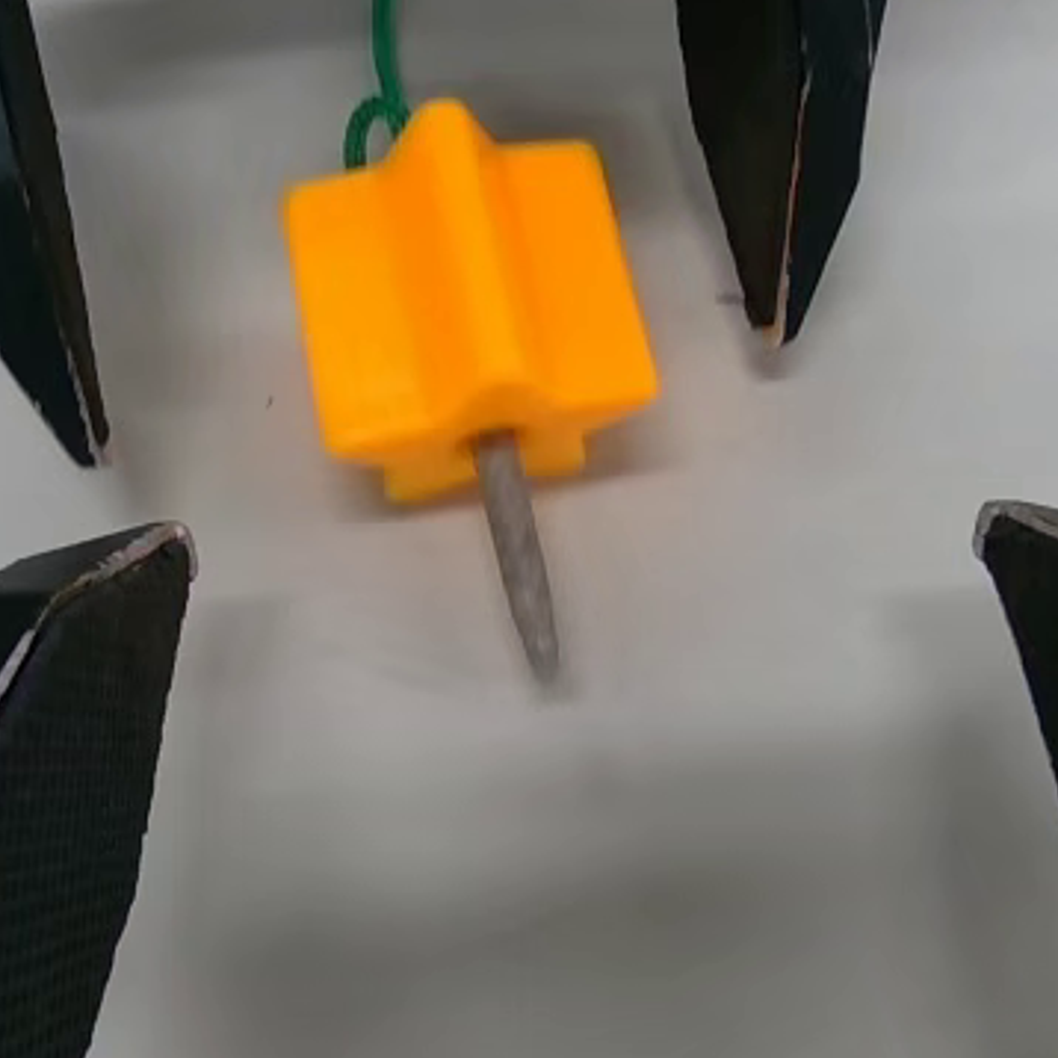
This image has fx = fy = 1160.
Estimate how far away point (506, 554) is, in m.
0.116
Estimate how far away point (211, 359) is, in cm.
13.1
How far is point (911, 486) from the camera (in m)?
0.124
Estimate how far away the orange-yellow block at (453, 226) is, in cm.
11.2
